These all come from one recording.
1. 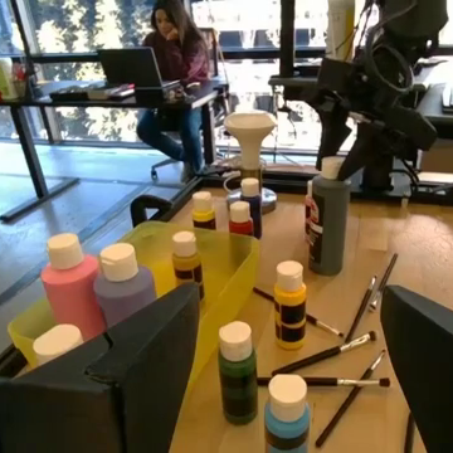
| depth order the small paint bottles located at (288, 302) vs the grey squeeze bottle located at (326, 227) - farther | the grey squeeze bottle |
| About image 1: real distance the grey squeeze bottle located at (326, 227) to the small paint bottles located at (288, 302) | 15.4 centimetres |
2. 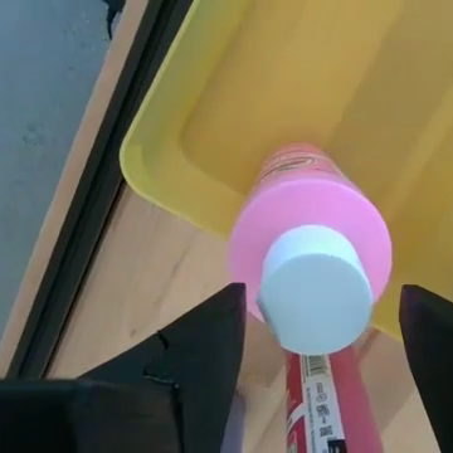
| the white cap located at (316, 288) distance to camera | 9.3 centimetres |
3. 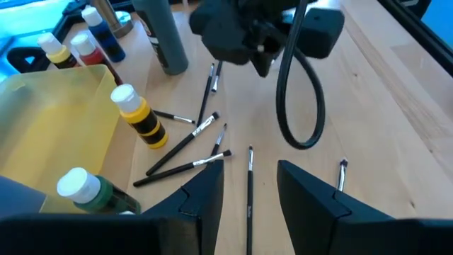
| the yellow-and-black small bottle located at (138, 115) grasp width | 3.1 centimetres |
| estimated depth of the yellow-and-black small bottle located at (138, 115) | 27.4 centimetres |
